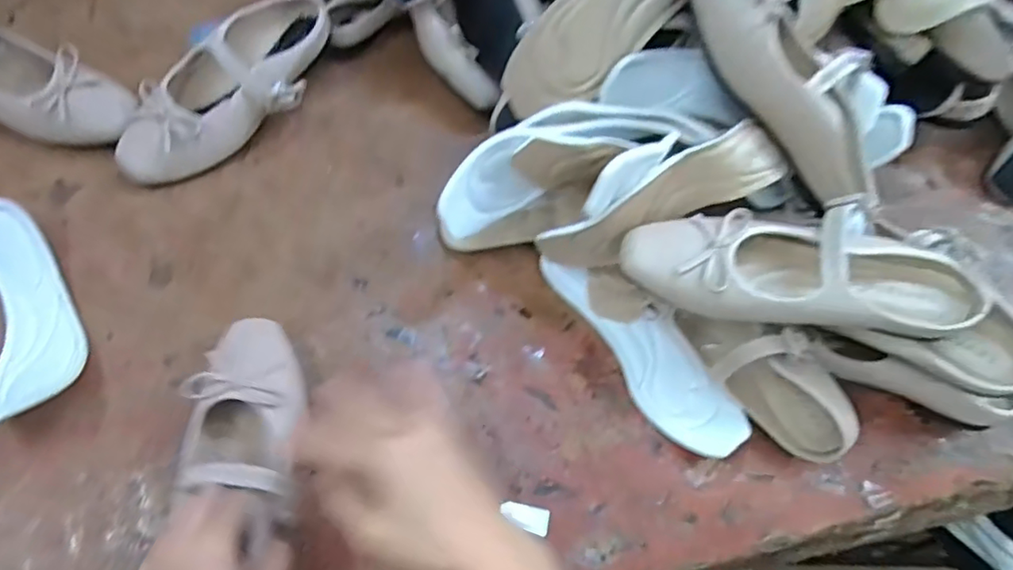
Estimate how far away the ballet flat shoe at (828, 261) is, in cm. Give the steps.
Opposite edges: (619, 257), (987, 292)
Actual size parallel to the image plane ≈ 27.2 cm
Size in the image = sqrt((987 - 619)^2 + (292 - 257)^2) = 370 px
Focal length ≈ 570 px
Depth = focal length * actual size / size in the image = 570 * 27.2 / 370 = 41.9 cm
